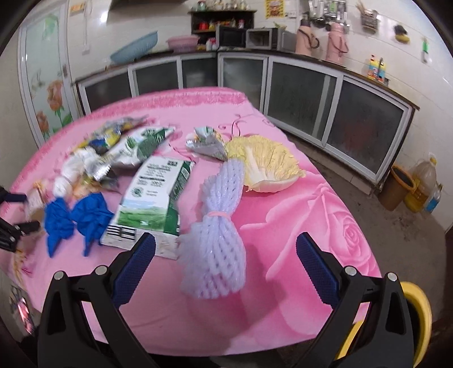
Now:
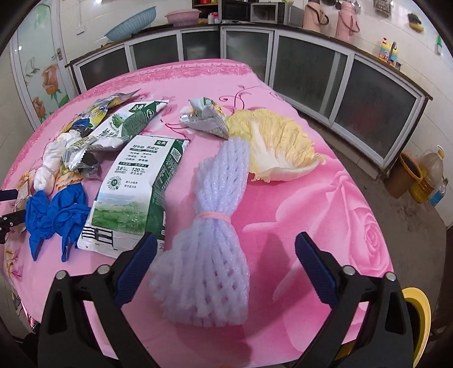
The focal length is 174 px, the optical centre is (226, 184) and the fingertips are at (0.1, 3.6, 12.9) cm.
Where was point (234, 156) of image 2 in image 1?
[233, 172]
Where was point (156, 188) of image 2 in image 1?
[171, 198]
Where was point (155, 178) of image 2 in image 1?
[170, 189]
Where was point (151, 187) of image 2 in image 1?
[168, 196]
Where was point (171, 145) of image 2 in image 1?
[181, 165]
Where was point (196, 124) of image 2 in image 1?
[200, 148]
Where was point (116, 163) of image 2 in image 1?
[136, 177]
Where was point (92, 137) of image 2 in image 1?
[111, 154]
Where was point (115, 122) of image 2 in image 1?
[129, 144]
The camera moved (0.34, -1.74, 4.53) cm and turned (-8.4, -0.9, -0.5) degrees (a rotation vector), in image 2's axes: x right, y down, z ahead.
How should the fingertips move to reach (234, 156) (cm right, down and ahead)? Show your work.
Match in image 1: (233, 172)
Lens distortion: small
Corrected for the turn = (233, 172) rotated by (8.4, 0.9, 0.5) degrees = (236, 146)
Disparity in y = 146 - 156 = -10 px
Pixels from centre = 146 - 184 = -38 px
Depth = (focal length * move down - pixels from centre * move ahead) / disparity = (174 * (-1.74) - (-38) * 4.53) / (-10) = (-302.76 - (-172.14)) / (-10) = -130.62 / (-10) = 13.1 cm
Right of the camera = (x - centre x) * depth / focal length = (234 - 226) * 13.1 / 174 = 0.6 cm
Down from the camera = (y - centre y) * depth / focal length = (156 - 184) * 13.1 / 174 = -2.1 cm
Offset = (right, down, depth) - fingertips = (0.6, -2.1, 13.1) - (0.1, 3.6, 12.9) = (0.5, -5.7, 0.2) cm
Between the fingers? no
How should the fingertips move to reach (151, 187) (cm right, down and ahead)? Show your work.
Match in image 1: (168, 196)
Lens distortion: too large to triangulate
Estimated depth ~ 13.9 cm
Right of the camera ~ -6.5 cm
Down from the camera ~ 0.3 cm
Offset = (right, down, depth) - fingertips = (-6.5, 0.3, 13.9) - (0.1, 3.6, 12.9) = (-6.6, -3.3, 1.0) cm
Between the fingers? no
